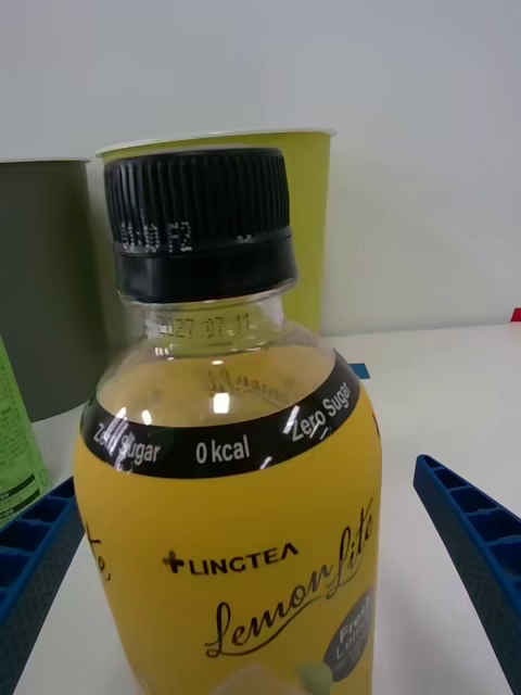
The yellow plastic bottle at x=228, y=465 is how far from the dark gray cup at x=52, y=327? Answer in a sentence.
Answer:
The direct distance between the dark gray cup at x=52, y=327 and the yellow plastic bottle at x=228, y=465 works out to 37 cm.
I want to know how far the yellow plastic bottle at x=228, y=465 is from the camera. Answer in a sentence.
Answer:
The distance from the camera to the yellow plastic bottle at x=228, y=465 is 6 cm.
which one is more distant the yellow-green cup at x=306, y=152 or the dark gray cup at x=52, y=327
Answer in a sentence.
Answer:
Seen from the camera, of the yellow-green cup at x=306, y=152 and the dark gray cup at x=52, y=327 the further one is the dark gray cup.
